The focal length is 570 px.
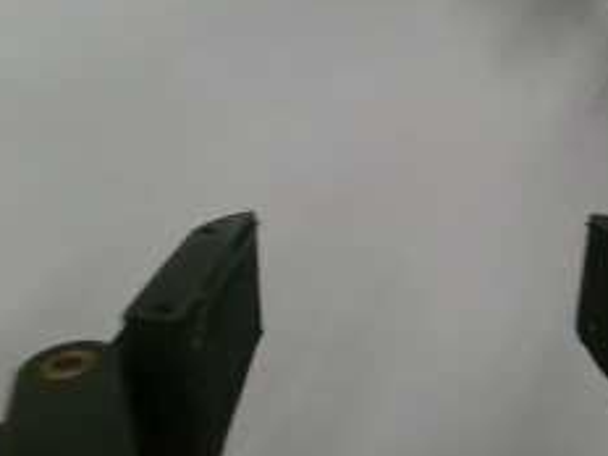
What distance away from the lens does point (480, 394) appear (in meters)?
0.168

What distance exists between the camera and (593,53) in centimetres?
21.6

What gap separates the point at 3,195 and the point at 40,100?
3.5cm

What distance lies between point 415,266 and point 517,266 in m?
0.035

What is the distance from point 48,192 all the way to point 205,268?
0.123 m

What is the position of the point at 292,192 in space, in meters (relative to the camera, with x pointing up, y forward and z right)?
(0.012, 0.191, -0.003)

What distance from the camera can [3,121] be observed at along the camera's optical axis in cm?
19.8

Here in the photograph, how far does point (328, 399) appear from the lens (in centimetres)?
16.7

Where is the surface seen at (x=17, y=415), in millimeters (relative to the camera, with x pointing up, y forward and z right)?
(-21, 66, -32)

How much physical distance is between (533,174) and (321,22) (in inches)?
3.83

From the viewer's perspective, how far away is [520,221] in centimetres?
18.9

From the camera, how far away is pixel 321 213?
0.189m

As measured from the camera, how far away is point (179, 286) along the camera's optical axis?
82 millimetres

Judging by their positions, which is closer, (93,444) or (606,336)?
(93,444)

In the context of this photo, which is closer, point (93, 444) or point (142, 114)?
point (93, 444)

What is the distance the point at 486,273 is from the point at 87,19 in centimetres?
16.6

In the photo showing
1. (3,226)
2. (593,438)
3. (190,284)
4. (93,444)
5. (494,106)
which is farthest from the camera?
(494,106)

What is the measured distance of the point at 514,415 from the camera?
0.166m

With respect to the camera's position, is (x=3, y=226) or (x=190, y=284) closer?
(x=190, y=284)

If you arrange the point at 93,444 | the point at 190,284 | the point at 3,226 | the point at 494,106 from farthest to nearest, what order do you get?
the point at 494,106 → the point at 3,226 → the point at 190,284 → the point at 93,444

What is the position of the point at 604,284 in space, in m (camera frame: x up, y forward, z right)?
(-0.010, 0.094, 0.053)

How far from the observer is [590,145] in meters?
0.201

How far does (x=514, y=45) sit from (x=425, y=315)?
11.6 cm
